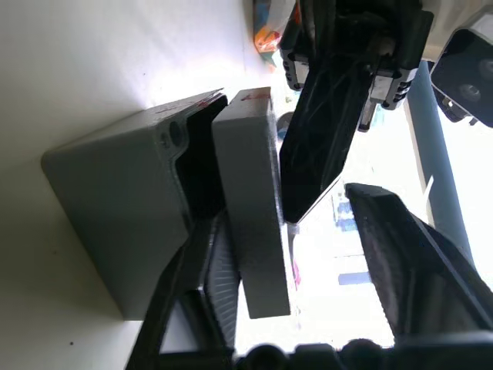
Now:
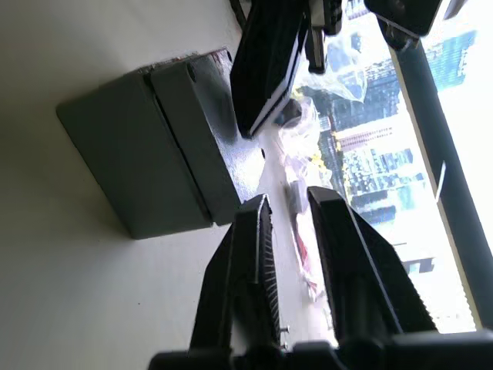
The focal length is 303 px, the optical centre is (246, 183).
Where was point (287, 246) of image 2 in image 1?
hidden
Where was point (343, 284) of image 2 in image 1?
on the gripper
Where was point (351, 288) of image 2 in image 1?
on the gripper
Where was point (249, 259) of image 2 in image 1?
on the gripper
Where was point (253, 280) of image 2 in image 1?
on the gripper
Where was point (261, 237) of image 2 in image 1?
on the gripper
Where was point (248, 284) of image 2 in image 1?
on the gripper
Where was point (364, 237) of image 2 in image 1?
on the gripper
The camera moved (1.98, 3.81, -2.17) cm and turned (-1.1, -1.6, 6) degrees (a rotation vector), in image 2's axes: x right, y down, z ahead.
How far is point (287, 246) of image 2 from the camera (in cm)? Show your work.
In image 1: hidden, so can't triangulate
Depth ≈ 42.0 cm
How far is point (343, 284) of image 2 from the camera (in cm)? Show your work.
In image 1: it moves with the camera, so can't triangulate
Depth ≈ 6.3 cm
